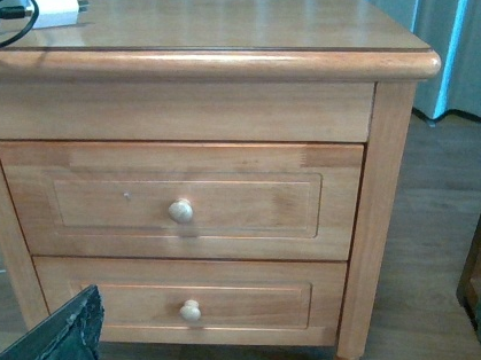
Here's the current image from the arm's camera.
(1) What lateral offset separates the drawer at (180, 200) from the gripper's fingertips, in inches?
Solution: It's 3.0 in left.
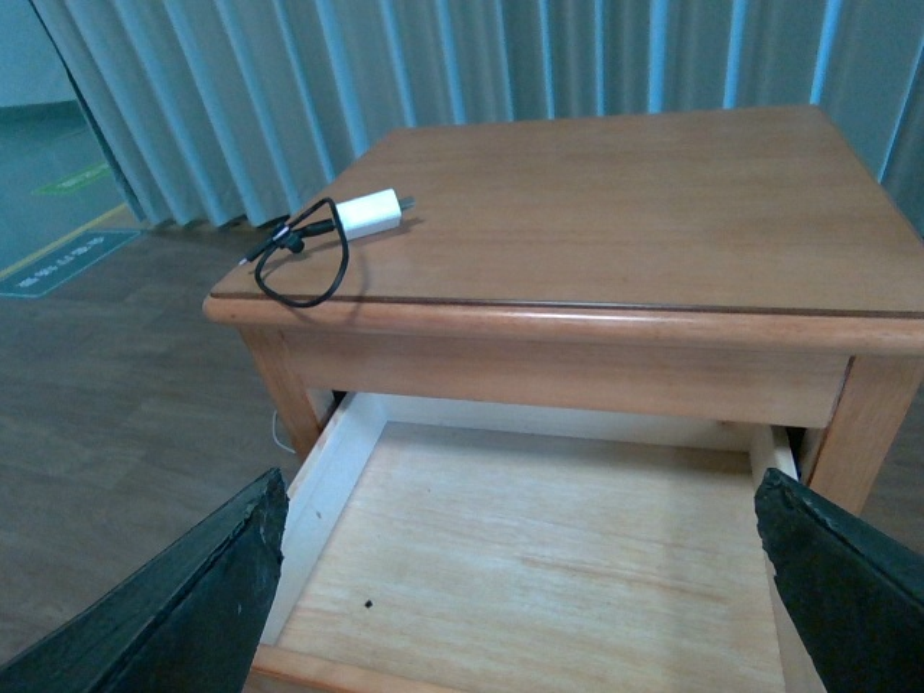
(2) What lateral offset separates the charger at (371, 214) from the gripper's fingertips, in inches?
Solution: It's 3.1 in left.
